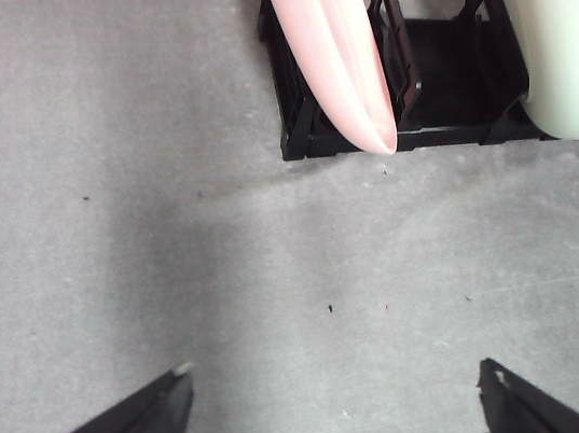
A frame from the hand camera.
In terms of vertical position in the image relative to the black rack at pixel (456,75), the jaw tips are further down.
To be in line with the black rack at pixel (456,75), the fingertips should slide 10 cm to the right.
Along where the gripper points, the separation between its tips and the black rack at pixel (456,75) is 34 cm.
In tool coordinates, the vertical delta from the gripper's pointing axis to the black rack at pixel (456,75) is 7 cm up.
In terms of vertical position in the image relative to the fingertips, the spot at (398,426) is further down.
